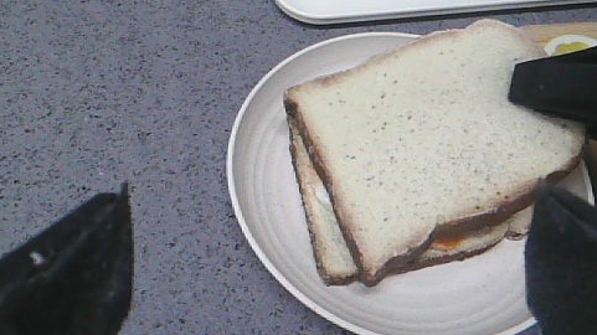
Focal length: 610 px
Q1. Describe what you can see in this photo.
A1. Slices of bread are stacked with some filling between them on a round, pale plate, which rests on a dark speckled surface. Black gripper parts reach in from the edges, and part of a white object shows at the top.

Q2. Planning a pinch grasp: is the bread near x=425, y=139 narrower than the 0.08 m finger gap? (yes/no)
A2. no

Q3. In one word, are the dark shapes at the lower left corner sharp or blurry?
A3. Blurry

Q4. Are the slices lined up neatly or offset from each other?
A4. They are offset, with the top slice sitting askew over the one below.

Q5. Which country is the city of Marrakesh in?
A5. Marrakesh is in Morocco.

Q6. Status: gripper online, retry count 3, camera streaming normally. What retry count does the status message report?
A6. The retry count is 3.

